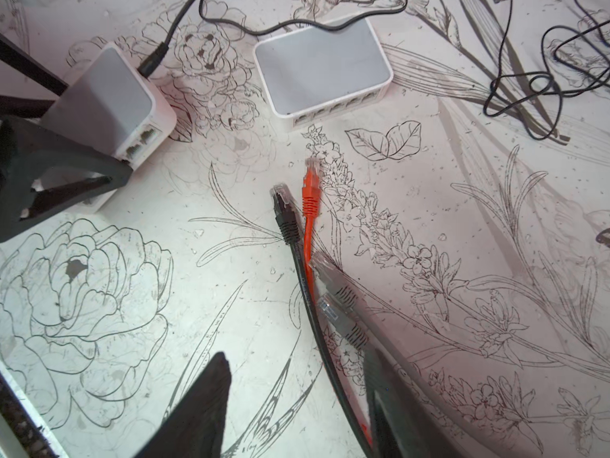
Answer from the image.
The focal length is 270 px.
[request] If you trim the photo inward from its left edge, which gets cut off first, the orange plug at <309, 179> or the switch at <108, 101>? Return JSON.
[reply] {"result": "the switch"}
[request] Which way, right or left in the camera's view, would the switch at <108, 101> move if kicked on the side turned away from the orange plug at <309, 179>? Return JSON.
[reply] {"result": "right"}
